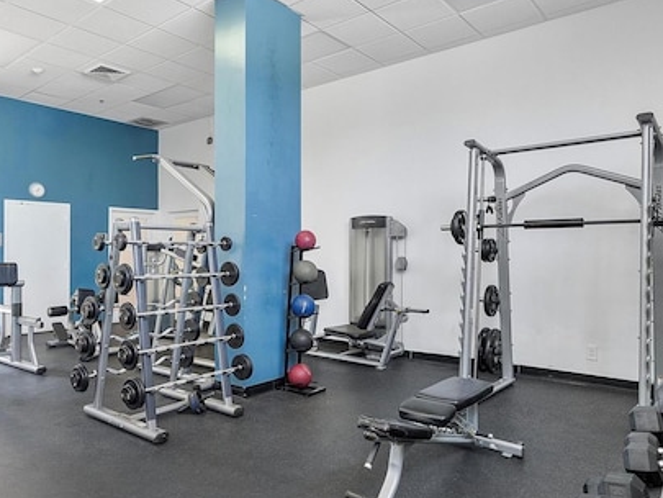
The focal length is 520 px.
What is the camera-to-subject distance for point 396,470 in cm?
225

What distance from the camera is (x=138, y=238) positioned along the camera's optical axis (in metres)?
3.18

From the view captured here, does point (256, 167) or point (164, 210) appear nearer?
point (256, 167)

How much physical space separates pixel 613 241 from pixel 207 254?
3351 mm

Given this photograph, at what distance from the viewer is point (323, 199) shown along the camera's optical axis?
6434 millimetres

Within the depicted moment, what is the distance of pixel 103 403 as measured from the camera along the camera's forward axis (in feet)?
11.9

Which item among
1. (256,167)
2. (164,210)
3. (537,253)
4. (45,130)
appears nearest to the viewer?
(256,167)

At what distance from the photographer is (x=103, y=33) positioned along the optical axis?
4.79 meters

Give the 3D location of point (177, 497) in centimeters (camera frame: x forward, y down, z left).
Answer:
(226, 113, 71)

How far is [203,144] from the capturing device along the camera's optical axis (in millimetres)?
7863

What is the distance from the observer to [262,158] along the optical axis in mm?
4147

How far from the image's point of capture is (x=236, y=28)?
4.10m

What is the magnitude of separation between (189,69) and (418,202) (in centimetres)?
300

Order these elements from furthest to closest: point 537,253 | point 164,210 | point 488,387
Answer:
point 164,210, point 537,253, point 488,387

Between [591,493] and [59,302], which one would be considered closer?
[591,493]

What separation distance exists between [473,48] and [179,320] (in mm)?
3905

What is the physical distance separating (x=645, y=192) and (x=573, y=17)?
8.21 ft

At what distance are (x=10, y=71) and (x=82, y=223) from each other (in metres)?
2.46

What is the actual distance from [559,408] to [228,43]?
3724 mm

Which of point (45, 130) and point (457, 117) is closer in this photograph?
point (457, 117)

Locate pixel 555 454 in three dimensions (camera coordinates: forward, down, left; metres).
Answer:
(3.00, 1.14, -1.22)

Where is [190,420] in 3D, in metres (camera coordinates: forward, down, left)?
(3.37, 1.16, 0.96)

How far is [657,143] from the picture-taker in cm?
351
